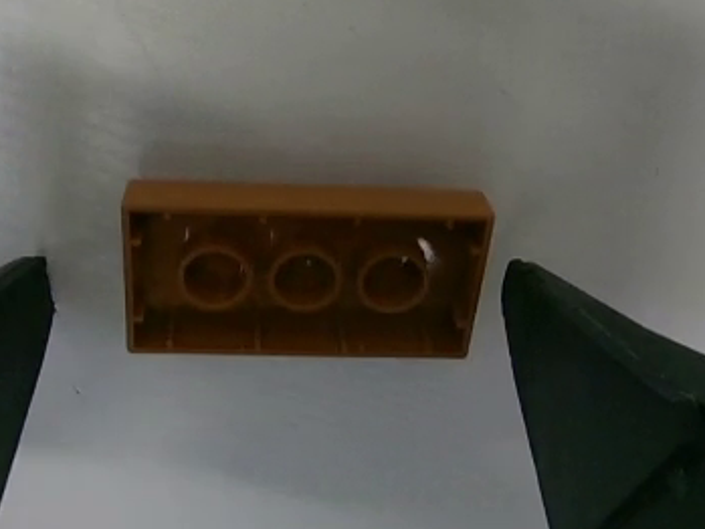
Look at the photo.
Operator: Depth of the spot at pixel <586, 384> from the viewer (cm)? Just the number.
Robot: 10.9
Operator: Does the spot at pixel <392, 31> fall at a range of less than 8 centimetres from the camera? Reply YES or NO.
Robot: NO
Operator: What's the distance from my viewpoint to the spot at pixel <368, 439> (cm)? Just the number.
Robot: 18.0
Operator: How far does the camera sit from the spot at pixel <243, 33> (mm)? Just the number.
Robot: 127
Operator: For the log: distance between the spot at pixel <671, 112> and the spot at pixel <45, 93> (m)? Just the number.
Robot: 0.111
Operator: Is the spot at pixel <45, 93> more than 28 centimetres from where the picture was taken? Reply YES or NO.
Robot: NO
